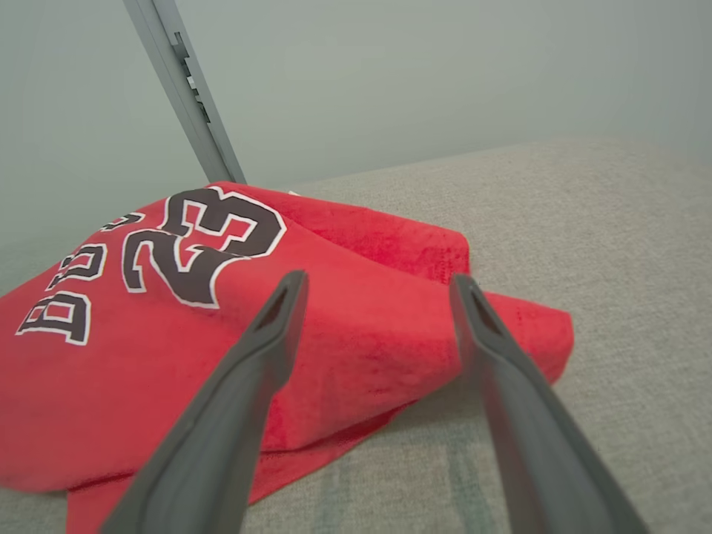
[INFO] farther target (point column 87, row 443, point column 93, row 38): point column 93, row 38
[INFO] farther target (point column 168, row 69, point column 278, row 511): point column 168, row 69
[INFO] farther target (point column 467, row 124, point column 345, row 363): point column 467, row 124
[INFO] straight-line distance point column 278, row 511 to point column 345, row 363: 63 millimetres
